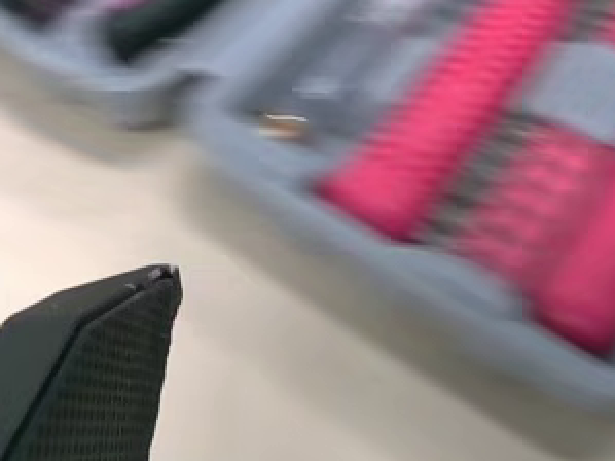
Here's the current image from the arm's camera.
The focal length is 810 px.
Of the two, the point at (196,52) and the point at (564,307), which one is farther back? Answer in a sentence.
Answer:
In this photo, of the point at (196,52) and the point at (564,307), the more distant one is the point at (196,52).
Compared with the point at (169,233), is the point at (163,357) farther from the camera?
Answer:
no
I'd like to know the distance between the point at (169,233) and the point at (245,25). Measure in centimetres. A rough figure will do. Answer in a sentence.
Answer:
In the real scene, the point at (169,233) and the point at (245,25) are separated by 5 centimeters, point to point.
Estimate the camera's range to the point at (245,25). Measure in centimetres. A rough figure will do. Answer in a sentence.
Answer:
Along the camera's viewing axis, the point at (245,25) is 20 centimeters out.
